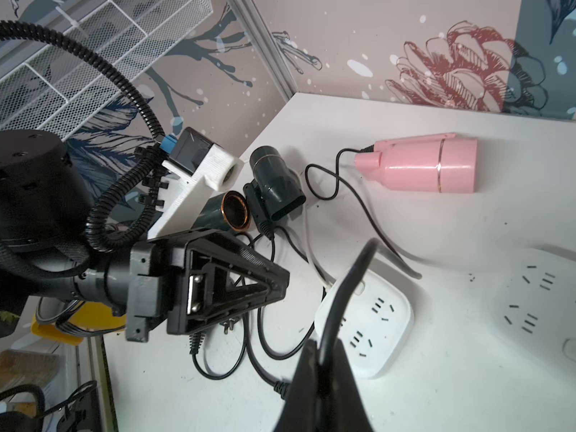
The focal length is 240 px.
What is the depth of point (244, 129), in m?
0.698
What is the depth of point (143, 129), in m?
0.542
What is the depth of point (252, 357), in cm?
33.8
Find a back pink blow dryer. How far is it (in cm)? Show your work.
Pixel: (429, 162)
Edges: (355, 158), (475, 164)
Size in pixels = sqrt((475 - 355)**2 + (164 - 158)**2) = 120 px
True size ~ 15.2 cm
Depth = focal length * true size / size in pixels = 240 * 15.2 / 120 = 30.4 cm
